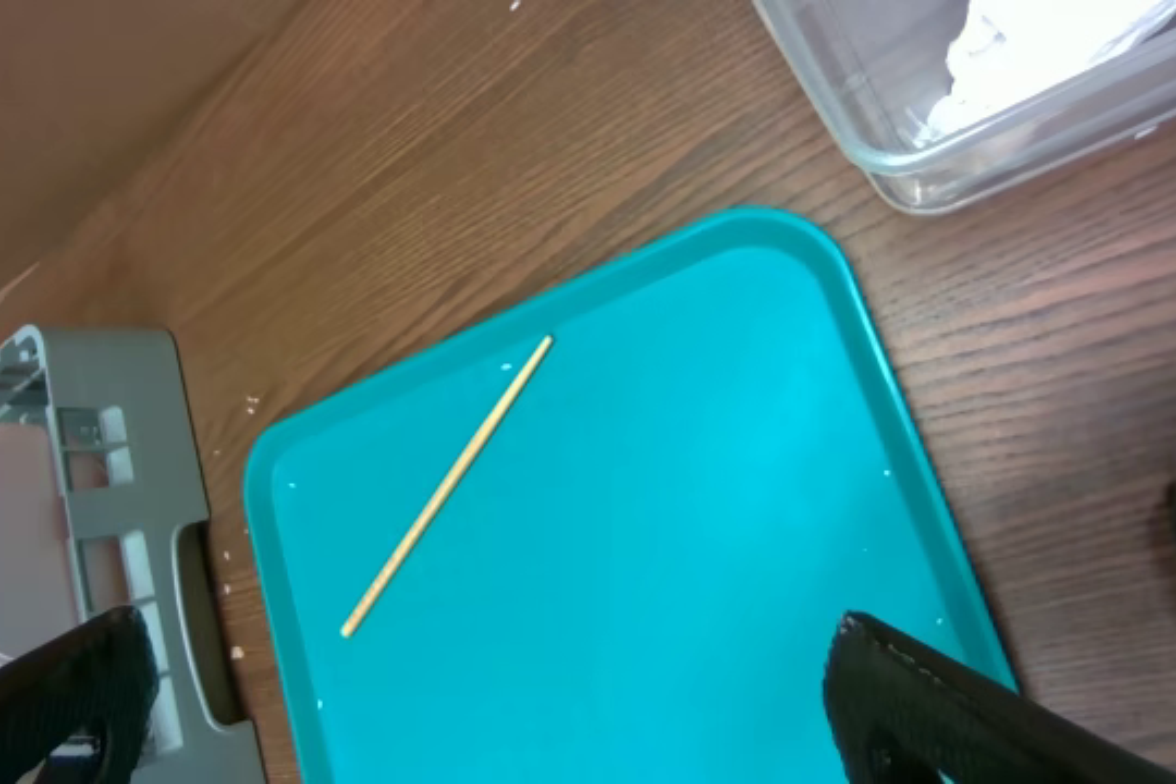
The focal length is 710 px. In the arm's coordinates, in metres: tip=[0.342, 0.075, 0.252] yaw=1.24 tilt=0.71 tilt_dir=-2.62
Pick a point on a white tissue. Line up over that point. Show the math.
White tissue: pixel (1031, 42)
Where the gripper would land: (807, 477)
Error right in the picture ~ 0.078 m
Error up in the picture ~ 0.158 m
Picture right, in the arm's axes = (cos(yaw), sin(yaw)) = (cos(1.24), sin(1.24)) = (0.325, 0.946)
Picture up, in the arm's axes = (-sin(yaw), cos(yaw)) = (-0.946, 0.325)
Move = error right * picture right + error up * picture up = 0.078 * (0.325, 0.946) + 0.158 * (-0.946, 0.325) = (-0.124, 0.125) m
New position = tip + move = (0.342, 0.075) + (-0.124, 0.125) = (0.218, 0.200) m
Length of the move = sqrt((-0.124)**2 + 0.125**2) = 0.176 m
Already lined up (within 0.02 m)? 0.176 >= 0.02, so no
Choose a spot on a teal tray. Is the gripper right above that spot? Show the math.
Teal tray: pixel (693, 508)
Where the gripper would land: (807, 477)
Error right in the picture ~ -0.051 m
Error up in the picture ~ -0.018 m
Picture right, in the arm's axes = (cos(yaw), sin(yaw)) = (cos(1.24), sin(1.24)) = (0.325, 0.946)
Picture up, in the arm's axes = (-sin(yaw), cos(yaw)) = (-0.946, 0.325)
Move = error right * picture right + error up * picture up = -0.051 * (0.325, 0.946) + (-0.018) * (-0.946, 0.325) = (0.000, -0.054) m
New position = tip + move = (0.342, 0.075) + (0.000, -0.054) = (0.342, 0.021) m
Length of the move = sqrt(0.000**2 + (-0.054)**2) = 0.054 m
Lined up (within 0.02 m)? 0.054 >= 0.02, so no
